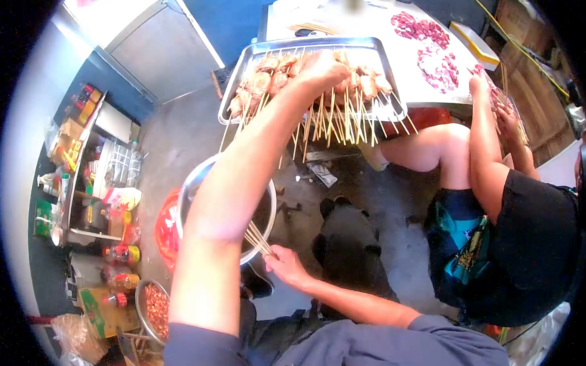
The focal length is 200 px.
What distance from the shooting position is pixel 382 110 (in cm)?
35.9

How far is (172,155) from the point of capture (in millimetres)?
1100

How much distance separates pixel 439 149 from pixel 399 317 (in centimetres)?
37.7

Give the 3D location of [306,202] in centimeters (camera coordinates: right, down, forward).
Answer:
(6.0, 8.9, 87.6)

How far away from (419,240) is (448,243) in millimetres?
375

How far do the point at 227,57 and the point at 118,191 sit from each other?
3.937 ft

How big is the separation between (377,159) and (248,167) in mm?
637

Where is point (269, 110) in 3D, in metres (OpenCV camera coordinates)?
(-0.027, -0.083, 0.213)

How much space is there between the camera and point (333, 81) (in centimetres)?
25.2

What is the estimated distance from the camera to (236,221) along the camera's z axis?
0.194 m

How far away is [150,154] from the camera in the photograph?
118.5cm

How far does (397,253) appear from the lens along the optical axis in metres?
0.745

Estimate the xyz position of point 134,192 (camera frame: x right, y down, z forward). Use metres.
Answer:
(-1.105, 0.053, 1.030)

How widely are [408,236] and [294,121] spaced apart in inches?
30.01

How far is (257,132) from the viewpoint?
199 mm

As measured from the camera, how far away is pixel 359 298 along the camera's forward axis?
12.89 inches

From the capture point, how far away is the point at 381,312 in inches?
11.53
